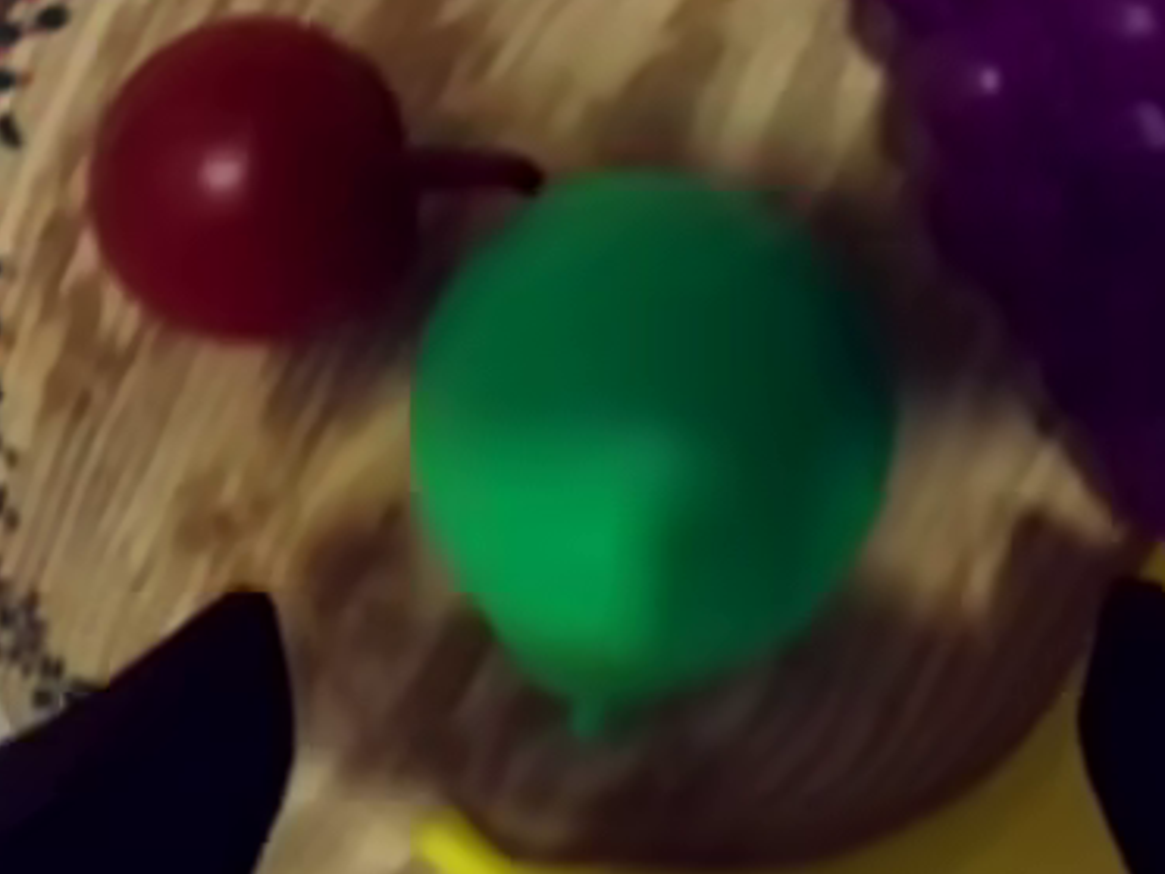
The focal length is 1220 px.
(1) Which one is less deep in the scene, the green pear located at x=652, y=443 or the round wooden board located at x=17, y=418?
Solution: Looks like the green pear.
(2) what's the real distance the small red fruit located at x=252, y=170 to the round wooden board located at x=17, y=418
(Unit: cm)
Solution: I'd say 10.6cm.
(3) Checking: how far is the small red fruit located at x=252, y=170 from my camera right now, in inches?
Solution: I'd say 6.2in.
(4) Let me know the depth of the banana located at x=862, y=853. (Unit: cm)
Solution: The banana located at x=862, y=853 sits about 21.2cm away.
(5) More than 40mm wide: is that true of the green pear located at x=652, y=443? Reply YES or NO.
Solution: YES
